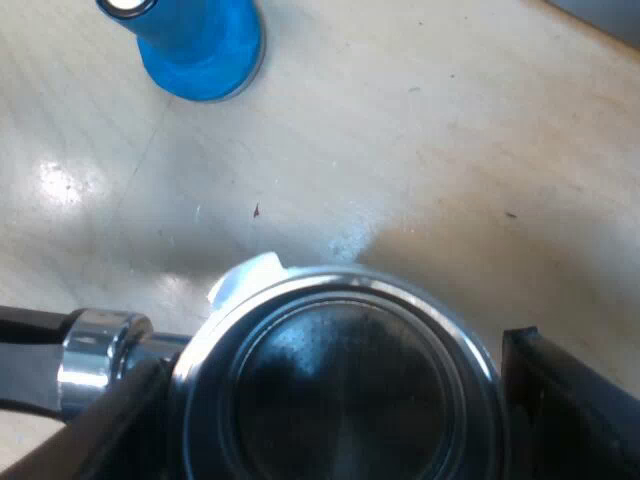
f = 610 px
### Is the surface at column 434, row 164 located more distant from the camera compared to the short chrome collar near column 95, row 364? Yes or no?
yes

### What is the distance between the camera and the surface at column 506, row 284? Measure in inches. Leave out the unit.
9.5

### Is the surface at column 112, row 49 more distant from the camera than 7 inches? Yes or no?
yes

